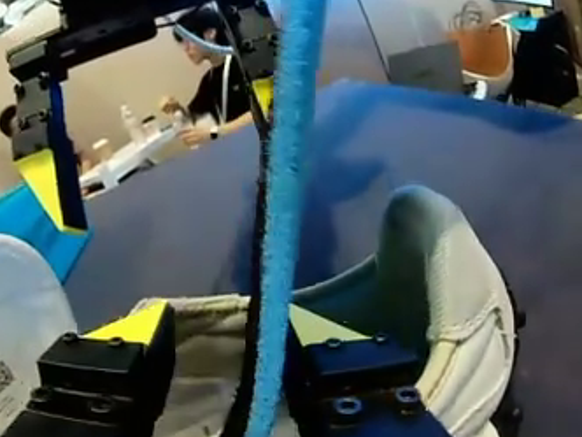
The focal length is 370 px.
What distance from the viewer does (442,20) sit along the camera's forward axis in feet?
6.439

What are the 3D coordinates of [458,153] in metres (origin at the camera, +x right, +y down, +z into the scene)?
(0.182, -0.062, 0.366)

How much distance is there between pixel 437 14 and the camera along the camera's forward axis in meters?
1.940

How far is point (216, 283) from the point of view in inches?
13.15

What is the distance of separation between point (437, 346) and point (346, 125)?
0.541 m

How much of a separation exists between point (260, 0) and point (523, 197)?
9.84 inches

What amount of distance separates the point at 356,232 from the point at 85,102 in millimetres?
2296

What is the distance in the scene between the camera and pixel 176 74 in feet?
6.747

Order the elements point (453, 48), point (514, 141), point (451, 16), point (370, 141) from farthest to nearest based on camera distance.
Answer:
point (451, 16), point (453, 48), point (370, 141), point (514, 141)

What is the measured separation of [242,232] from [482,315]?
33.1 cm

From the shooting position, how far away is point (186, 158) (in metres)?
0.837

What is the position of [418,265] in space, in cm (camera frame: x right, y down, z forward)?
(4.0, 1.6, 11.2)

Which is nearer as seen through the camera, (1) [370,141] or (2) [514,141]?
(2) [514,141]

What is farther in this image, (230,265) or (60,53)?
(230,265)

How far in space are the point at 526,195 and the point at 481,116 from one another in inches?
7.69

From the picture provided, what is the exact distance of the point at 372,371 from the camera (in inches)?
3.13

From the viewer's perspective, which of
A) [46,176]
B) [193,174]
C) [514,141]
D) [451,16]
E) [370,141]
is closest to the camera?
[46,176]

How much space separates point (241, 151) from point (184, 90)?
163.8 centimetres

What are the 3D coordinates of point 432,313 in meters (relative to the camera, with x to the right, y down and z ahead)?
(0.039, 0.026, 0.094)

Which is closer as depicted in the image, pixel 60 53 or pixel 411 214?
pixel 411 214

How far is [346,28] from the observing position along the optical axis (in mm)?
1898

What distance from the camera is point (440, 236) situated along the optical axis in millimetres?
98

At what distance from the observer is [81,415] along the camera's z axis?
63 millimetres
